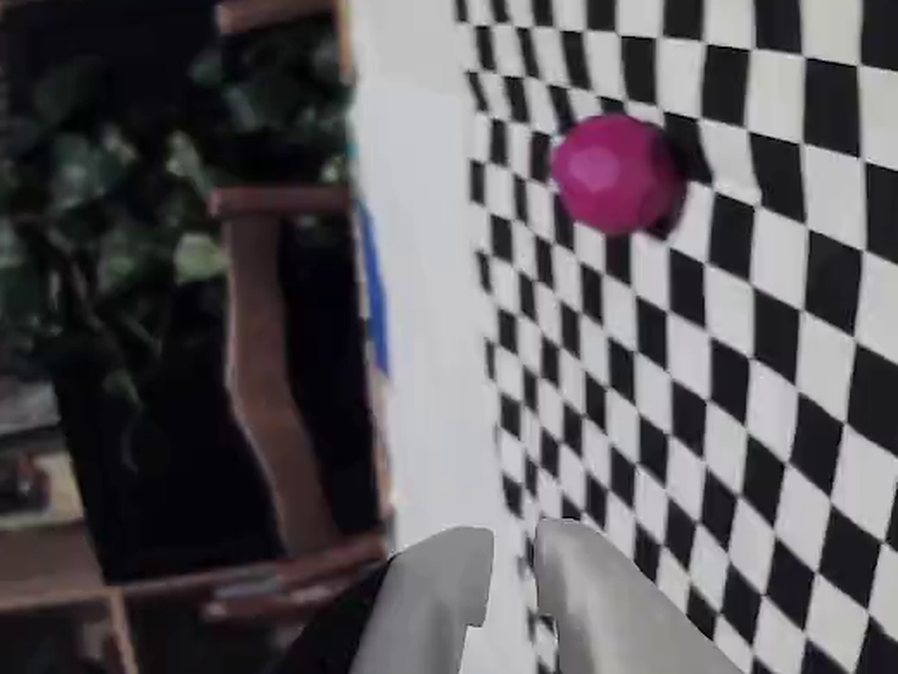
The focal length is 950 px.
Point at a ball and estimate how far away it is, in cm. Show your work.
Pixel: (615, 171)
Edge pixels: (597, 118), (634, 230)
Apparent span = sqrt((634 - 597)^2 + (230 - 118)^2) = 118 px
Actual span: about 3.2 cm
Depth = focal length * actual span / apparent span = 950 * 3.2 / 118 = 25.8 cm
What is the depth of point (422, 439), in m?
0.574
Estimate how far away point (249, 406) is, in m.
0.853
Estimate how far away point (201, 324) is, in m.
1.112
